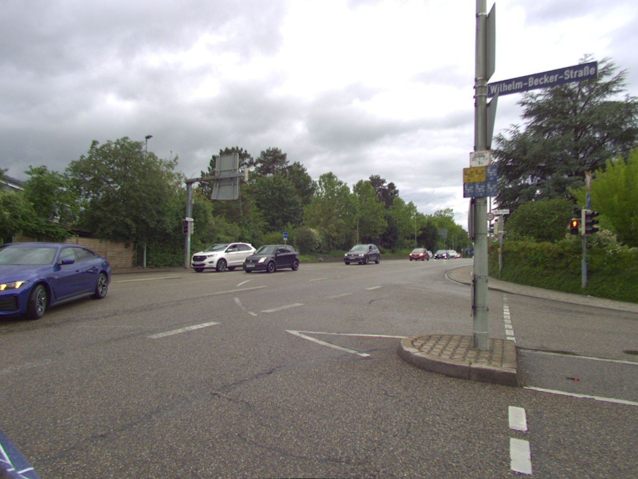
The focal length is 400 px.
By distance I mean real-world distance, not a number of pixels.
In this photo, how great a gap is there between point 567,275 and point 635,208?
546cm

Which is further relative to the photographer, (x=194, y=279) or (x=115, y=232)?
(x=115, y=232)

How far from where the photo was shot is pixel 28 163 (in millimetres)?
20093

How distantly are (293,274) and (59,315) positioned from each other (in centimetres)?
1155

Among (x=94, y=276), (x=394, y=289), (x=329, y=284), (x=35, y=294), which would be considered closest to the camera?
(x=35, y=294)

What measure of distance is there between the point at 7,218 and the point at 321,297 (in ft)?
54.2

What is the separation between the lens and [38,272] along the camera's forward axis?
7.99 meters

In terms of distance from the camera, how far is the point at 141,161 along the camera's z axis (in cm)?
2776

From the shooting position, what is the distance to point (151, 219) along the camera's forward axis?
25.8 metres

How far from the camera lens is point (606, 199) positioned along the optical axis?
17901 millimetres

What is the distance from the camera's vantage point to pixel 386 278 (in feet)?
59.0

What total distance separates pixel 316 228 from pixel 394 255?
87.4ft

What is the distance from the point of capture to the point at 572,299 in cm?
1321

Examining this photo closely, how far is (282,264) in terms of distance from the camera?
2209 centimetres

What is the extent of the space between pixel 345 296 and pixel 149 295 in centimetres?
545

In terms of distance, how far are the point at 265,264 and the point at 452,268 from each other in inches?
455

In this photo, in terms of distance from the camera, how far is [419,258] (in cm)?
4758

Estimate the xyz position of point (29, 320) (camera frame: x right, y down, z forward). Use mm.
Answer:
(-5378, 1462, 7256)

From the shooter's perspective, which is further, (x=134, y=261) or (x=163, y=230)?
(x=134, y=261)

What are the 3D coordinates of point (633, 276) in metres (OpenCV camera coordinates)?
(10.56, 1.21, 13.66)

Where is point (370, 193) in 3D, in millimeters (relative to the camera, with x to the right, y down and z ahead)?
(7793, -6797, 61010)

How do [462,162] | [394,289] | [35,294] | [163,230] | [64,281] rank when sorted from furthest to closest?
[163,230], [394,289], [64,281], [35,294], [462,162]

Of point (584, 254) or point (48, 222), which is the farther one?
point (48, 222)
